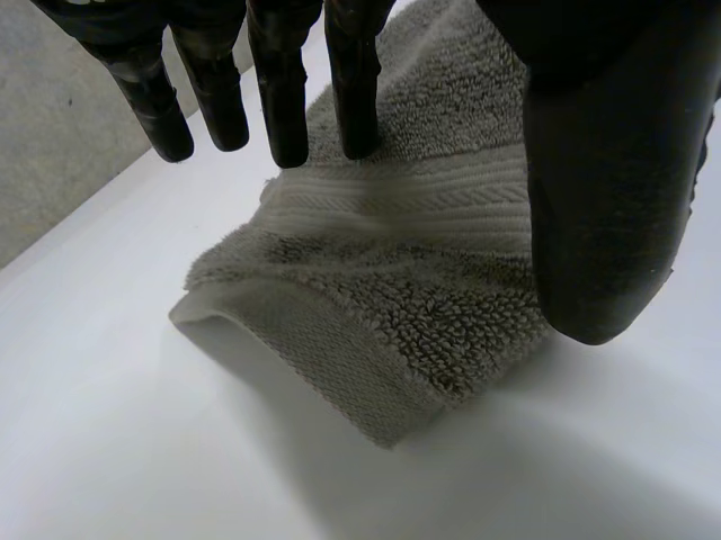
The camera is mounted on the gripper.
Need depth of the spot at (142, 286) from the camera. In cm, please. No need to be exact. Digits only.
32

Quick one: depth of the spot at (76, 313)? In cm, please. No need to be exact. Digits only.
34

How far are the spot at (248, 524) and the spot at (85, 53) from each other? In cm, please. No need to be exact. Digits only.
62

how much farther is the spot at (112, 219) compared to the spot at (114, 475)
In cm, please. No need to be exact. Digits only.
26

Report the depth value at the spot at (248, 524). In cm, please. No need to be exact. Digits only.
16

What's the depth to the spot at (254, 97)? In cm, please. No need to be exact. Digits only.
54

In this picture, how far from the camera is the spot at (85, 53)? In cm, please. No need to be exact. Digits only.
55

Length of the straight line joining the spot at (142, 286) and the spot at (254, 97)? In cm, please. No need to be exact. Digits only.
32

